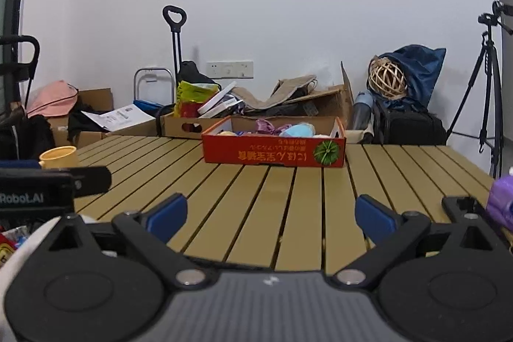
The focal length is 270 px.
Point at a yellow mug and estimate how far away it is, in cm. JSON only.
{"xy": [53, 161], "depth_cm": 41.7}
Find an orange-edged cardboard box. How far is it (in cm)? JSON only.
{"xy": [249, 148], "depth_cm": 59.0}
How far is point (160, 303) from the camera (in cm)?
4.4
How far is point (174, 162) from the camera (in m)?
0.629
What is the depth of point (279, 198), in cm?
45.5
